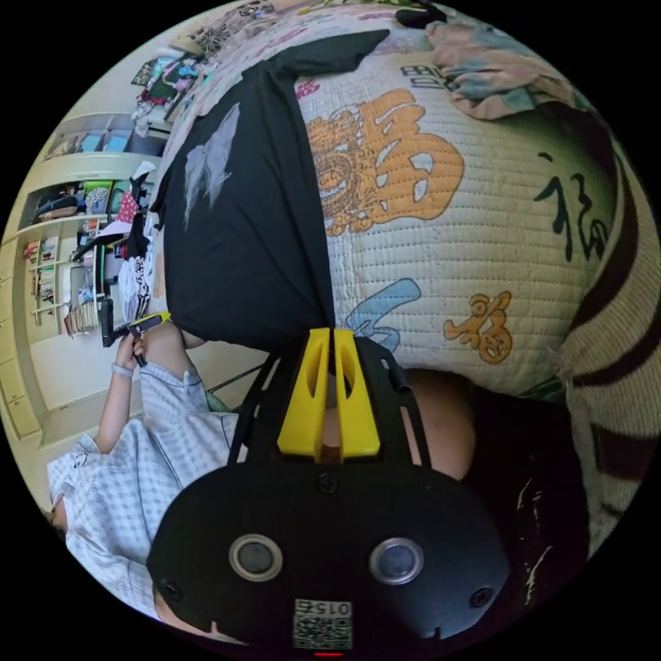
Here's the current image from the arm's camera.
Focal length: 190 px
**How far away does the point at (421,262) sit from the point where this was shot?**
129 millimeters.

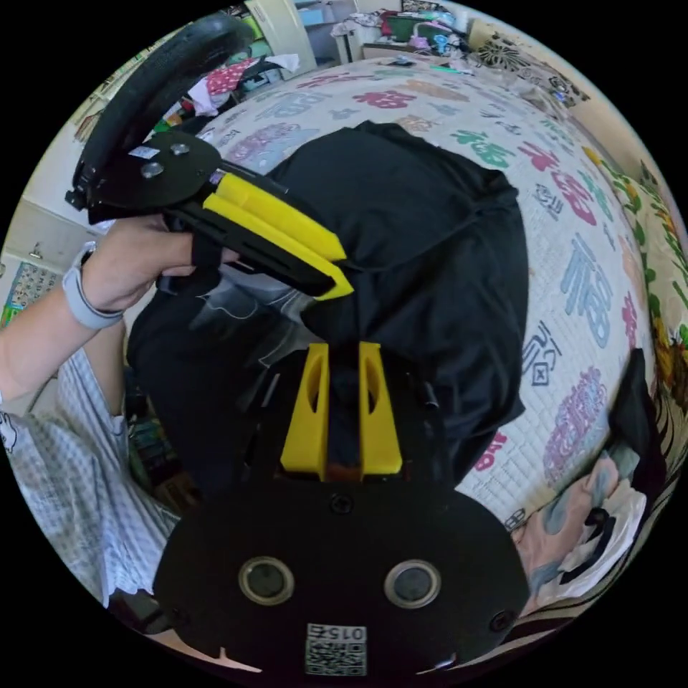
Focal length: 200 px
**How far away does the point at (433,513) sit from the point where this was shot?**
41 millimeters.

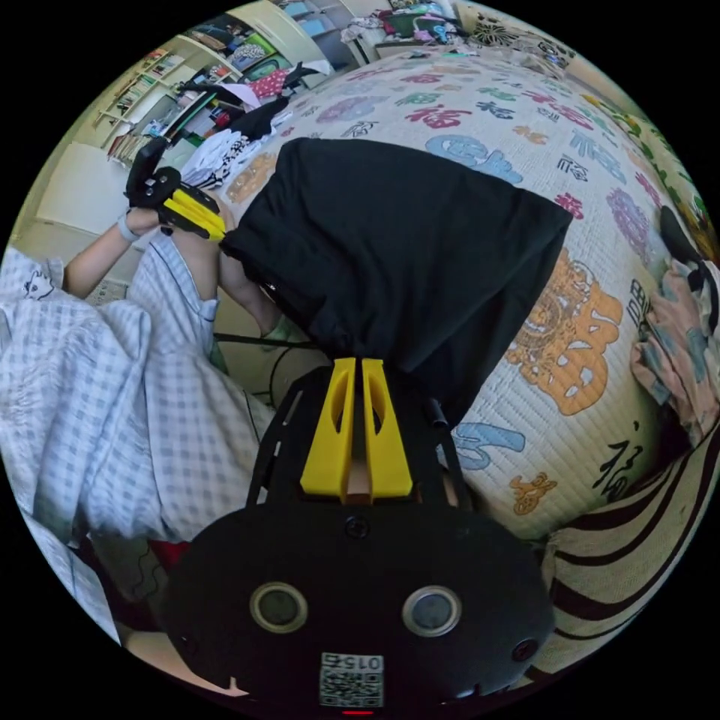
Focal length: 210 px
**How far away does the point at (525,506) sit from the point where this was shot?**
156 millimeters.

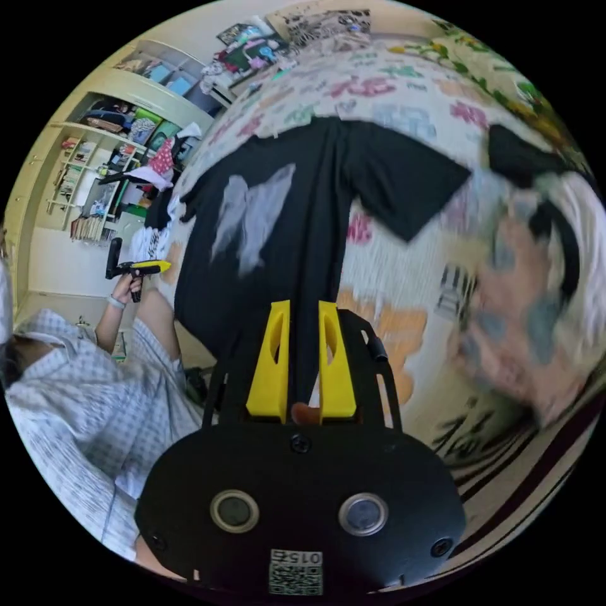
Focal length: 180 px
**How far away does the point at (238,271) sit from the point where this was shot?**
334 millimeters.

